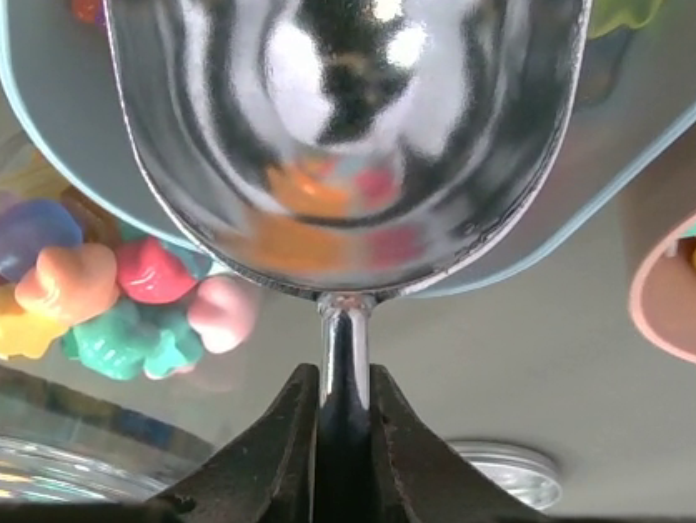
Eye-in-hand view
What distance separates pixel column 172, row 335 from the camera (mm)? 181 mm.
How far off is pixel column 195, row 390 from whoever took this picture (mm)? 188 mm.
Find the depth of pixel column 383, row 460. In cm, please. 9.4 cm.
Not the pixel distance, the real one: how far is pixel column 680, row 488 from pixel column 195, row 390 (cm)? 28.9 cm.
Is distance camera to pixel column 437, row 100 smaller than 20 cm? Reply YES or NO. YES.
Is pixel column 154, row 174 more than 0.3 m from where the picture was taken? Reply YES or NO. NO.
